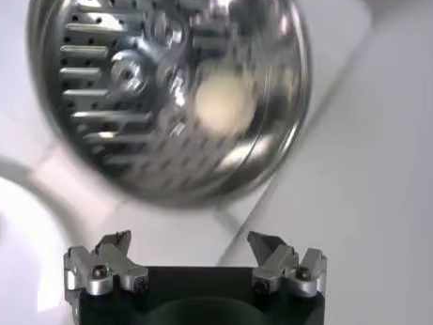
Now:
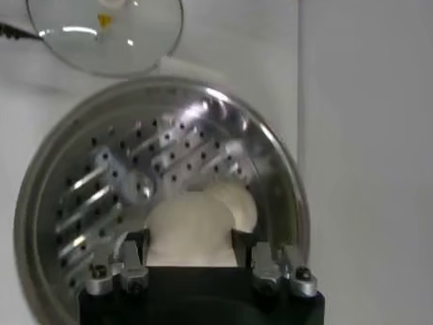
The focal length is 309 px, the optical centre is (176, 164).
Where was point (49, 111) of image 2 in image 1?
out of view
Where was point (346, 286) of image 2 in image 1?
[314, 211]
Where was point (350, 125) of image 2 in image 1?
[380, 78]
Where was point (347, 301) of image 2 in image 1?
[309, 223]
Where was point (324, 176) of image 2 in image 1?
[333, 120]
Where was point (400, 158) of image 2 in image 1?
[419, 103]
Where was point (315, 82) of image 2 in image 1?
[359, 43]
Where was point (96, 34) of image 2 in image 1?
out of view
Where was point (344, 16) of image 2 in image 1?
out of view
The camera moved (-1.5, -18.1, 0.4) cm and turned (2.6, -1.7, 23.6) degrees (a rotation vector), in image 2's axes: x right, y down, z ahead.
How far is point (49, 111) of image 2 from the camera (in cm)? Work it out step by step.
Same point in image 1: out of view, so can't triangulate
Estimated depth ≈ 50.6 cm
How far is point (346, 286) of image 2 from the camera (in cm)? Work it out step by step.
Same point in image 1: (314, 211)
Lens distortion: small
Without the rotation = (314, 211) rotated by (-2.6, 1.7, -23.6) degrees = (336, 163)
Parallax in y = 163 - 286 = -123 px
Pixels from centre = 163 - 164 = -1 px
Depth = (focal length × move down - pixels from centre × move ahead) / parallax = (309 × (-18.1) - (-1) × 0.4) / (-123) = (-5592.9 - (-0.4)) / (-123) = -5592.5 / (-123) = 45.5 cm
